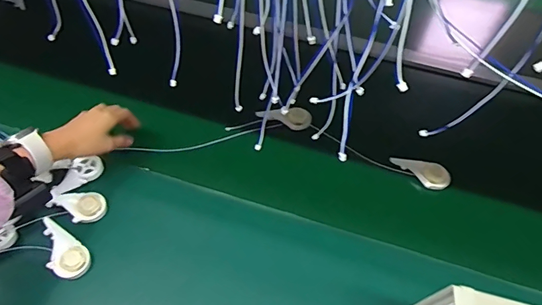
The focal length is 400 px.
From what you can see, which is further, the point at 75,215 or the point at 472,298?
the point at 75,215

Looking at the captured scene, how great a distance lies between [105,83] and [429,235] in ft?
2.525

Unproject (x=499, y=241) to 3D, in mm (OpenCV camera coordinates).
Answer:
(399, 155, 701)

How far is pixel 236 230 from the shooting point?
0.598 meters

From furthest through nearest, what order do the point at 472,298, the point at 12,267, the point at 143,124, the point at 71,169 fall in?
the point at 143,124
the point at 71,169
the point at 12,267
the point at 472,298

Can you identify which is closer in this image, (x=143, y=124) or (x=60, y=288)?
(x=60, y=288)

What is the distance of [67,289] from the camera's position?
55.0 cm

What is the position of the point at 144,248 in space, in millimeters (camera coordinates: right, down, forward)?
(-183, 140, 585)

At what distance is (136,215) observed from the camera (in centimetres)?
59.6

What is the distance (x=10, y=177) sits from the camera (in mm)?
453

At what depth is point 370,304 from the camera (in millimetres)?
536

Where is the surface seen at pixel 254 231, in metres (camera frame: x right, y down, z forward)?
(-0.024, 0.116, 0.597)

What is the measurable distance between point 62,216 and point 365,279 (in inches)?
17.19

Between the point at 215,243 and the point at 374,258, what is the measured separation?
22.8 cm

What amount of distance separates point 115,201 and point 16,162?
16.0 cm

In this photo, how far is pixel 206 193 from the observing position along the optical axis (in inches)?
24.19

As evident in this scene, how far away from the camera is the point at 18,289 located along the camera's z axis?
53.5cm

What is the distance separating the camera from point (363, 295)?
1.776 ft

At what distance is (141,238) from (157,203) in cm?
5.5

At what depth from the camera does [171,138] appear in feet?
2.228

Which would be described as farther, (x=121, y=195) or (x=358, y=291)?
(x=121, y=195)

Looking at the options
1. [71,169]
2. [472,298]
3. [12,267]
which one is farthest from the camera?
[71,169]

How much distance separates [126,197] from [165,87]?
1.479 feet
